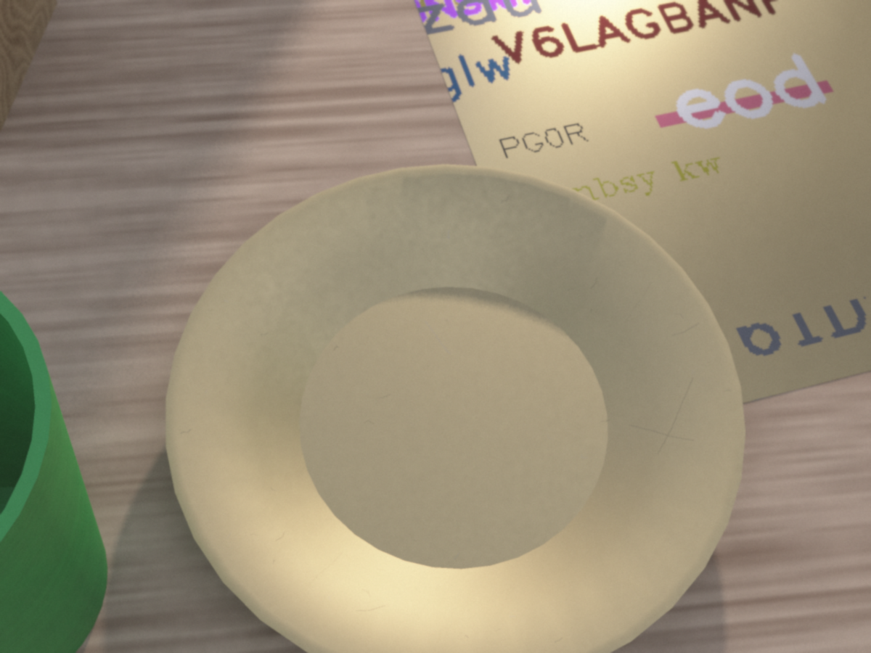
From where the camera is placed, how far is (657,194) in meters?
0.347

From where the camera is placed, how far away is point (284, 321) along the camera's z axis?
1.009 ft

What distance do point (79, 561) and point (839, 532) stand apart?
19.8 centimetres

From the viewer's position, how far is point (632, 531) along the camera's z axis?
10.94 inches

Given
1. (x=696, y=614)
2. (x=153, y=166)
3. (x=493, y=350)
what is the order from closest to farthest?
(x=696, y=614), (x=493, y=350), (x=153, y=166)

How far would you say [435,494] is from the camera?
289 millimetres

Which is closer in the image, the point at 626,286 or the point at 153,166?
the point at 626,286

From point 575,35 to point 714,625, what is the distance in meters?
0.211

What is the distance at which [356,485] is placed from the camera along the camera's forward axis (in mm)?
290

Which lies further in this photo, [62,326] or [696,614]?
[62,326]

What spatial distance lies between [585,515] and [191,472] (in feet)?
0.344

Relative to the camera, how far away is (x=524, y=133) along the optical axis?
358 mm

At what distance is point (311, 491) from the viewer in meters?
0.288

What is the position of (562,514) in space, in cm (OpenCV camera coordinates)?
(3.4, 5.1, 28.8)

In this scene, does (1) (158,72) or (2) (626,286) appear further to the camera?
(1) (158,72)

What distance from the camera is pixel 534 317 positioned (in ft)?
1.043

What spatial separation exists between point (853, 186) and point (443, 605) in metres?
0.197

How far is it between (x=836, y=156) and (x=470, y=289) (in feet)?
0.448

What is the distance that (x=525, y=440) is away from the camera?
0.298m

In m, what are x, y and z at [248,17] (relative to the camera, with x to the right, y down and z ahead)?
(-0.067, -0.111, 0.382)

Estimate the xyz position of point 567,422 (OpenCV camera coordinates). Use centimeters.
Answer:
(3.7, 2.7, 30.1)

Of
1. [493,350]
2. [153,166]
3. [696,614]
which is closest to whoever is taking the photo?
[696,614]

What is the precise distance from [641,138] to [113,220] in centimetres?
17.5
